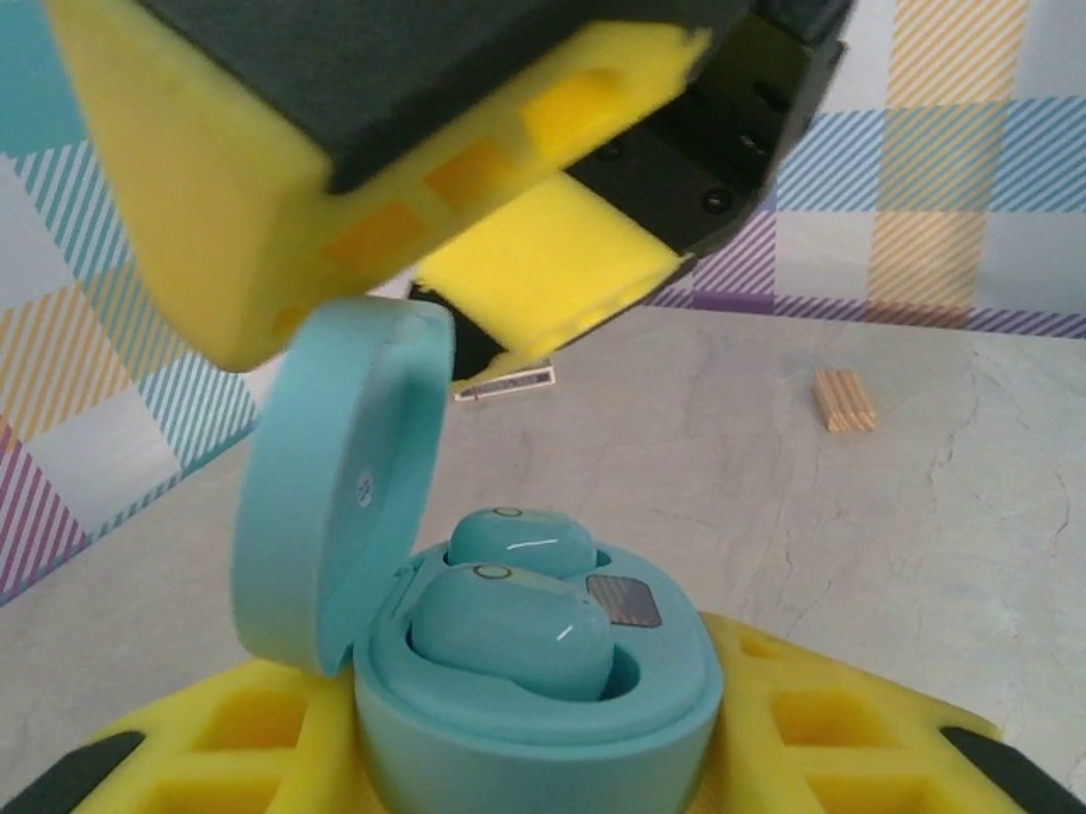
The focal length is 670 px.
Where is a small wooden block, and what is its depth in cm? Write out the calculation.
Position in the image: (845, 406)
Edge pixels: (819, 401), (870, 398)
Size in pixels = sqrt((870 - 819)^2 + (401 - 398)^2) = 51 px
Physical size ≈ 3.4 cm
Depth = focal length * physical size / size in pixels = 670 * 3.4 / 51 = 44.7 cm
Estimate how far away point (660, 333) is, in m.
0.63
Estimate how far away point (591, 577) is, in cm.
8.8
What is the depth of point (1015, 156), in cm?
53.5
